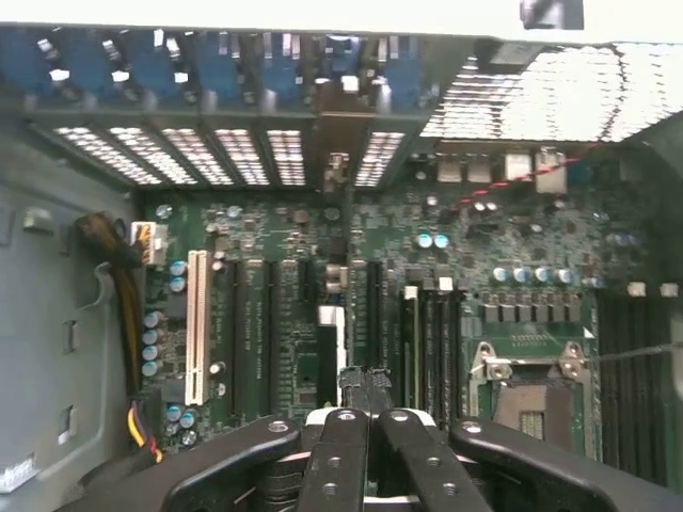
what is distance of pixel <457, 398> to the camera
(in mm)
It's 248mm away.

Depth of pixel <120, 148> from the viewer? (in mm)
About 180mm from the camera.

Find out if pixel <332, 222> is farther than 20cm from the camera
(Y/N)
Y

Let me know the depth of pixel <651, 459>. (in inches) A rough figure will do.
It's roughly 10in from the lens.

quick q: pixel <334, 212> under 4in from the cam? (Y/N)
N

